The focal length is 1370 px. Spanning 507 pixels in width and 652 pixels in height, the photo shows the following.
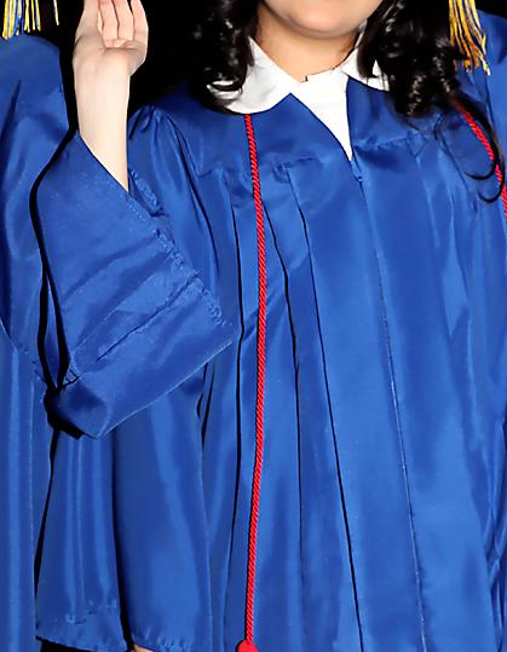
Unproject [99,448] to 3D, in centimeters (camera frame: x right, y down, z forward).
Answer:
(-18, 14, 157)

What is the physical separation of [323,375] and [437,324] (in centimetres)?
14

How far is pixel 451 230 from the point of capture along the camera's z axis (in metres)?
1.59

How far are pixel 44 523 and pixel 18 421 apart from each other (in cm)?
15

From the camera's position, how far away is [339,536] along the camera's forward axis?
5.01 feet

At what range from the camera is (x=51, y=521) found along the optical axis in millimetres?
1557

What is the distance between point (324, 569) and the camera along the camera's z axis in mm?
1526

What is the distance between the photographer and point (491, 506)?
62.4 inches

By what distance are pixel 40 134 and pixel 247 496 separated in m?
0.46

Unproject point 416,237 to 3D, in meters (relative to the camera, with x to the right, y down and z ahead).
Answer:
(0.18, -0.10, 1.57)

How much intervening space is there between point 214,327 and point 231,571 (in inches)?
11.2

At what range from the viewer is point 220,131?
1605 millimetres

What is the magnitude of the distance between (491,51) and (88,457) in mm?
700

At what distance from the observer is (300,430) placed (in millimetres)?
1545

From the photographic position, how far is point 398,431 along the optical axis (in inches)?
60.8

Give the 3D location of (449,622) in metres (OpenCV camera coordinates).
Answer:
(0.22, 0.33, 1.54)

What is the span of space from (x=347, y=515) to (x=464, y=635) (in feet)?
0.63

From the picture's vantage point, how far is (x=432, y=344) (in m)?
1.56
